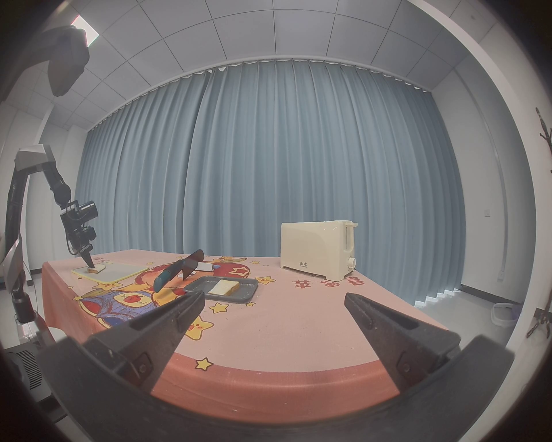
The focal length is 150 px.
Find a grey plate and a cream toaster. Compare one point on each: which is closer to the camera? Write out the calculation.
Grey plate: at (242, 295), depth ≈ 29.4 cm
Cream toaster: at (311, 247), depth ≈ 42.0 cm
Depths: 29.4 < 42.0
Closer to the camera: grey plate
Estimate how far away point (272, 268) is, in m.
0.509
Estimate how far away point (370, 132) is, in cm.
116.6
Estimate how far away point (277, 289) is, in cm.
33.6
